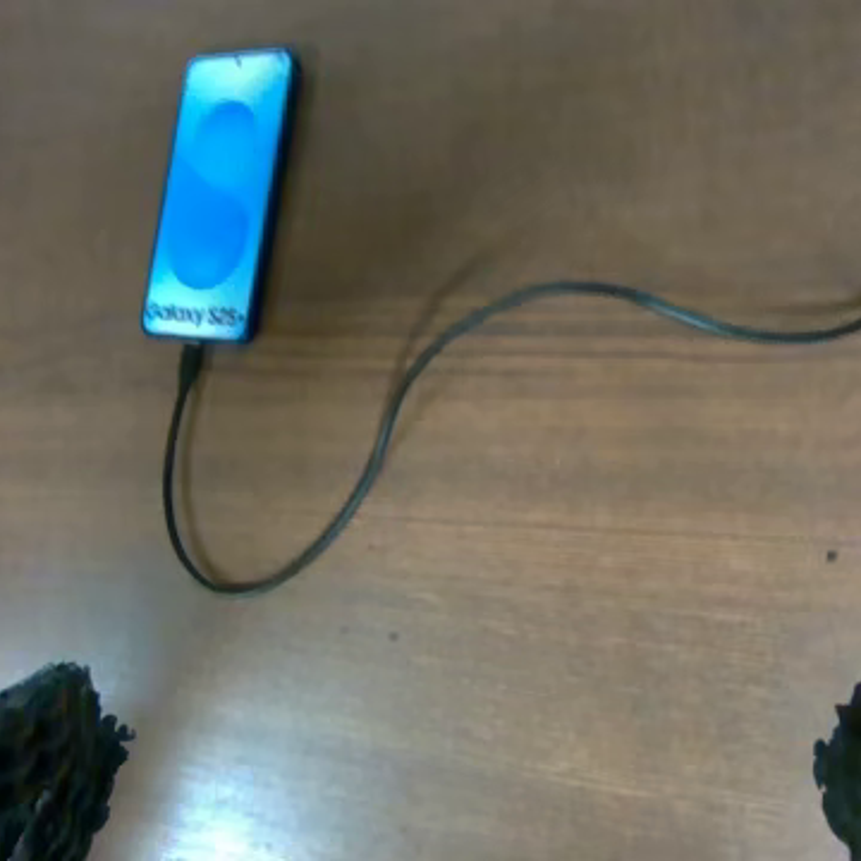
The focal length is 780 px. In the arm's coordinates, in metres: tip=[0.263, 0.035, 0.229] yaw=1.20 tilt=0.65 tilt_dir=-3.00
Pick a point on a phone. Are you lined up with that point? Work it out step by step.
Phone: pixel (240, 84)
Where the gripper would land, going straight down: (685, 583)
Offset right in the image: about -0.226 m
Offset up in the image: about 0.261 m
Image right, in the arm's axes = (cos(yaw), sin(yaw)) = (cos(1.20), sin(1.20)) = (0.362, 0.932)
Image up, in the arm's axes = (-sin(yaw), cos(yaw)) = (-0.932, 0.362)
Move = offset right * image right + offset up * image up = -0.226 * (0.362, 0.932) + 0.261 * (-0.932, 0.362) = (-0.325, -0.116) m
Target = tip + move = (0.263, 0.035) + (-0.325, -0.116) = (-0.062, -0.081) m
Distance to move = sqrt((-0.325)^2 + (-0.116)^2) = 0.345 m
Lined up (within 0.02 m)? 0.345 >= 0.02, so no
